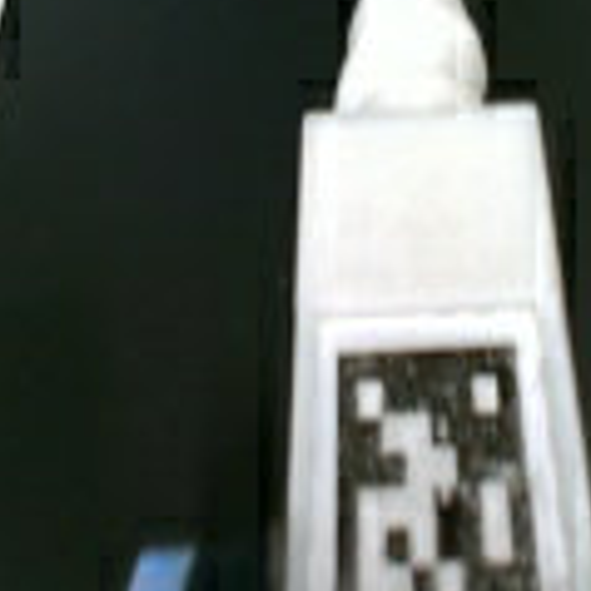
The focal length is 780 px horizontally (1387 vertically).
- Tell me: the surface at (57, 201) or the leg at (429, 389), which is nearer the camera?
= leg at (429, 389)
- Distance of the surface at (22, 57) from the lens in cm?
= 16
- I'm checking: the surface at (379, 429) further than 15 cm from the camera? Write 1 for yes and 0 for no.
= 0
